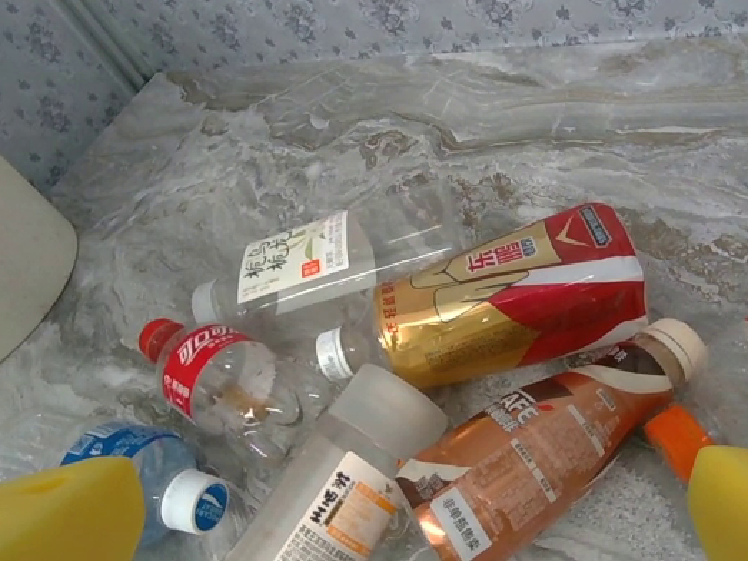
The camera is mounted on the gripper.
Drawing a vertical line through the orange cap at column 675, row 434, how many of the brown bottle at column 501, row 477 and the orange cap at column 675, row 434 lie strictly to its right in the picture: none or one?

None

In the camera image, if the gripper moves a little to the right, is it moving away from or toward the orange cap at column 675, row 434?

Toward

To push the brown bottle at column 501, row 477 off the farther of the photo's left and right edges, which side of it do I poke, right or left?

Right

